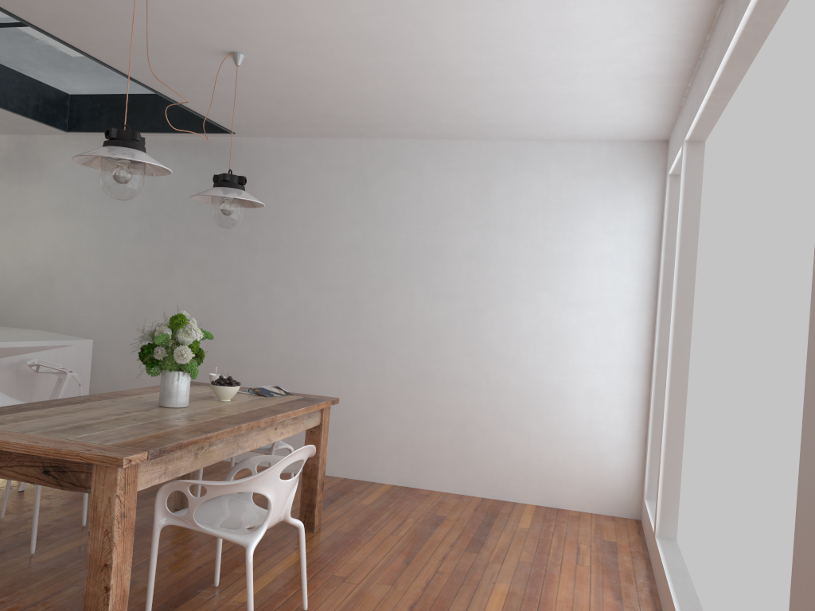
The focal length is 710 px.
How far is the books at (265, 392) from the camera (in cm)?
395.8
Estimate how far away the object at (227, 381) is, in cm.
356.1
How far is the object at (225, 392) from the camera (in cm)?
356.0
